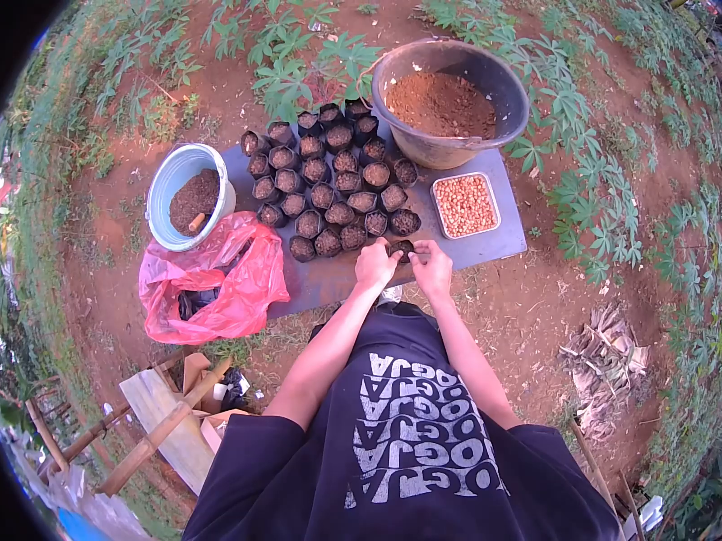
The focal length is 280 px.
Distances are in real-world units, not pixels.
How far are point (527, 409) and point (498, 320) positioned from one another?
0.792 m

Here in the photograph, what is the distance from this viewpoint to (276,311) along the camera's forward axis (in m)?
0.722

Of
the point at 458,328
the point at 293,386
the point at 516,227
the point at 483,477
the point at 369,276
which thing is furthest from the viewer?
the point at 516,227

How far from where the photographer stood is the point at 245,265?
0.646 m

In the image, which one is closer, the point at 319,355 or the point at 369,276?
the point at 319,355

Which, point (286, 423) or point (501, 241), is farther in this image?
point (501, 241)

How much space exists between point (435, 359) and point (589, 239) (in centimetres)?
165.7

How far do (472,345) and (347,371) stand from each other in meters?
0.231

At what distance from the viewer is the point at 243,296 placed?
657 millimetres

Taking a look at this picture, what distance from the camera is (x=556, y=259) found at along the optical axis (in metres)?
1.383

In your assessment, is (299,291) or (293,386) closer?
(293,386)

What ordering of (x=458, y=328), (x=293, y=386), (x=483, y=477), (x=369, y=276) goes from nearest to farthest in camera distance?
(x=483, y=477)
(x=293, y=386)
(x=458, y=328)
(x=369, y=276)

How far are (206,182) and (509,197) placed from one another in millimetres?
839

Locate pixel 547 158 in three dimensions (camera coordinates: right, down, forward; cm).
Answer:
(115.2, -72.8, 136.1)

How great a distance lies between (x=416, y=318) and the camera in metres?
0.546

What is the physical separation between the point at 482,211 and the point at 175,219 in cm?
81.0

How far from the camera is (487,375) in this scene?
39.9 centimetres

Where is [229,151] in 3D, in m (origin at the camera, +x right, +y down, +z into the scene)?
(-0.835, -0.738, 1.477)

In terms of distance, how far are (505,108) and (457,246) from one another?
376 mm

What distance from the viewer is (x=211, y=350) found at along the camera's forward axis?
1476 mm

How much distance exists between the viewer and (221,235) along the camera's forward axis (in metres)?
0.614

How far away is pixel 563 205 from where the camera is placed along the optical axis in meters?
1.120

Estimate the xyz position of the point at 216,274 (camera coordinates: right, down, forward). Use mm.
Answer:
(-369, 9, 636)
